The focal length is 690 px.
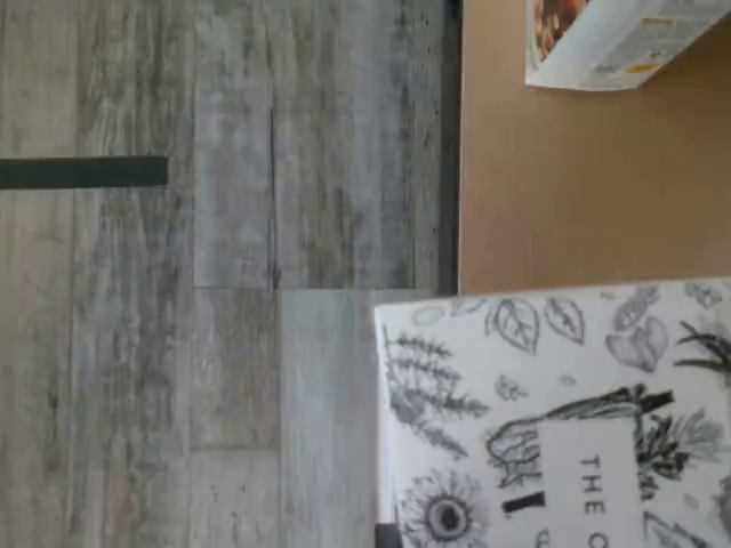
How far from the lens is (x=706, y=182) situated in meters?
0.353

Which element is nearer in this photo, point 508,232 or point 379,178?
point 508,232

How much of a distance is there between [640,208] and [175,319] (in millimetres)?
269

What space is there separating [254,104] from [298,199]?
0.064 meters

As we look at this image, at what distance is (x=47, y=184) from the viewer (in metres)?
0.418

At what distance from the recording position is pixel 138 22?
424mm

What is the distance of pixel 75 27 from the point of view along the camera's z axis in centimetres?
42.3

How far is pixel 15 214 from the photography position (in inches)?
16.39

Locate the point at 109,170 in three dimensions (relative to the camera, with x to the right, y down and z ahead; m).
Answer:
(-0.161, -0.070, 0.419)

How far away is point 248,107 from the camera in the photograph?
42.3 cm

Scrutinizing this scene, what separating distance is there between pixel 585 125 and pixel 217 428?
26.9 centimetres

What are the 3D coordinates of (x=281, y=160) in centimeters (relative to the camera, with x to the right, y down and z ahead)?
(-5.7, -7.7, 42.2)

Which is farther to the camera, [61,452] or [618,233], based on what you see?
[61,452]

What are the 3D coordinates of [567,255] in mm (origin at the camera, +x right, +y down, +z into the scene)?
(97, -16, 350)

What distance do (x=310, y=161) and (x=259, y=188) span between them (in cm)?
3.5

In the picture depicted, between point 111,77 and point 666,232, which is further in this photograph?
point 111,77

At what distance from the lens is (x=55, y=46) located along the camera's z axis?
42.2 cm

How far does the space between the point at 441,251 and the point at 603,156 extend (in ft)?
0.369

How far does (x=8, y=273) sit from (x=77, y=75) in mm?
126

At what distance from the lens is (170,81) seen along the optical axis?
0.422 metres

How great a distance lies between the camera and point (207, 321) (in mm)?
416
